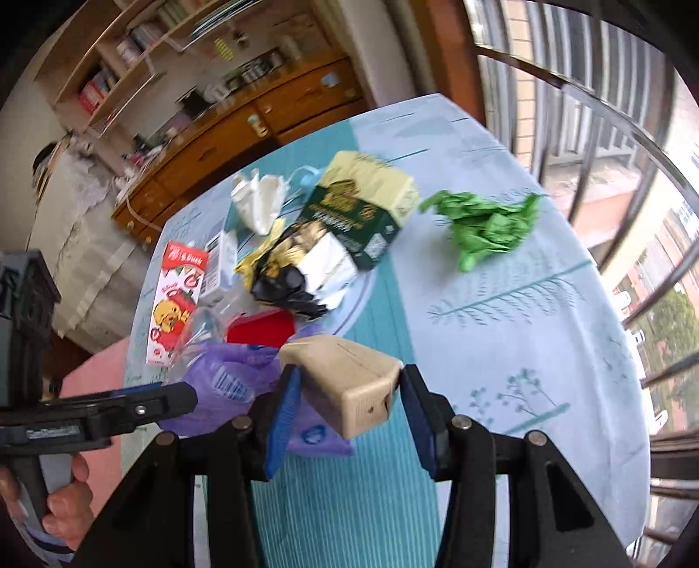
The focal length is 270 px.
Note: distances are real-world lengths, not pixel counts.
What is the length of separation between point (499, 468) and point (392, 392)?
2.17 inches

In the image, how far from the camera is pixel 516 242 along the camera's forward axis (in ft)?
0.553

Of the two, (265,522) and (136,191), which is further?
(136,191)

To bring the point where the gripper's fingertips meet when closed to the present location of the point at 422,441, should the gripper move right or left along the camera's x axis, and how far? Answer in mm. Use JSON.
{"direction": "right", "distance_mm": 22}

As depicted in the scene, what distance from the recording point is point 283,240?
170 mm

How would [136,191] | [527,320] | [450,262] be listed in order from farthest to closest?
1. [136,191]
2. [450,262]
3. [527,320]

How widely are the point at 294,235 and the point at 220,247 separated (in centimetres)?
12.5

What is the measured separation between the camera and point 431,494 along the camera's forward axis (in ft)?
0.419

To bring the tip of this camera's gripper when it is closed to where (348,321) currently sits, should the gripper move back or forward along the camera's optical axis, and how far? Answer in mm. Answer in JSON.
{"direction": "forward", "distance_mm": 71}

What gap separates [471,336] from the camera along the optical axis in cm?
16.4

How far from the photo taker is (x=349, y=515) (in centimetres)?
13.7

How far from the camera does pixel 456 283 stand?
18.3cm

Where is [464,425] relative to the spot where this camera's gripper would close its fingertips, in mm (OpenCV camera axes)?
(34, 2, -58)

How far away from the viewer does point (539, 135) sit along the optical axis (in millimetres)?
520

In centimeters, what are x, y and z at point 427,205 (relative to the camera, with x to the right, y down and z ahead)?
(5.2, -6.6, 17.2)

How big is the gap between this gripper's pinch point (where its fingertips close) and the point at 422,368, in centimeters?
5.9

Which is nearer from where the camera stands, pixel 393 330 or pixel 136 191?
pixel 393 330

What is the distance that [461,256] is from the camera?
163mm

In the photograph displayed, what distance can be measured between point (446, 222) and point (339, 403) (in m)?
0.175

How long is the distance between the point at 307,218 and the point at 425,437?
0.642 feet

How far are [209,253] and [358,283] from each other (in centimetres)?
16.7

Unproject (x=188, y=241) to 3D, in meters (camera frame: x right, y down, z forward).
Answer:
(-0.259, -0.095, 0.362)

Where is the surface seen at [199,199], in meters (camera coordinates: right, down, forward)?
(-0.289, -0.194, 0.424)

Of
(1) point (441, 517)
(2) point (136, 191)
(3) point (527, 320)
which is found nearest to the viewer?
(1) point (441, 517)

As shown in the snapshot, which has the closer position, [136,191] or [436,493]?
[436,493]

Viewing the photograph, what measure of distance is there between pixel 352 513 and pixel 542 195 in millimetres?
297

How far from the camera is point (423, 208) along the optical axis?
17.4 cm
